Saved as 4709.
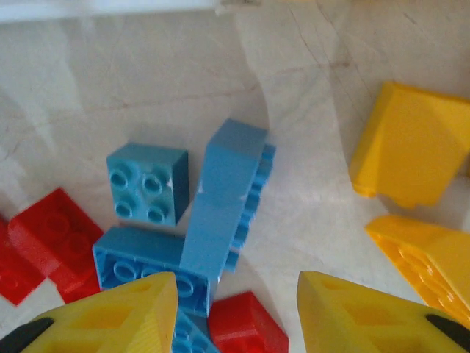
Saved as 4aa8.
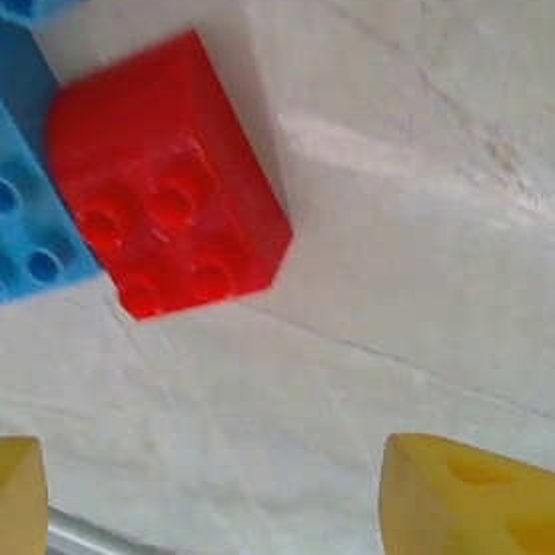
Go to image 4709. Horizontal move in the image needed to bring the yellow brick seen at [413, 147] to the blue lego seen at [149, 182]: left.
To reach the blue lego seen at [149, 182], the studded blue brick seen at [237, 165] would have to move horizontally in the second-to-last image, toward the left.
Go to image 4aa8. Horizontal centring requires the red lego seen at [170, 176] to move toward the right.
